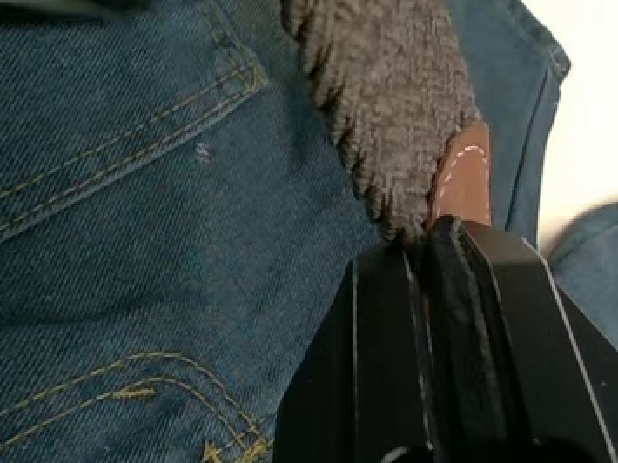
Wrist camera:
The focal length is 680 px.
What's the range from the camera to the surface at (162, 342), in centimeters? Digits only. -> 18.5
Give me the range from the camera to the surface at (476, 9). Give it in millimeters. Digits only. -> 346
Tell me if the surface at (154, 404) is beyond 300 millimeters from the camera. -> no
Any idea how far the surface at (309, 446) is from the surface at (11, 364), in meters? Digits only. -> 0.122
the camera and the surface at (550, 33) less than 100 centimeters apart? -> yes
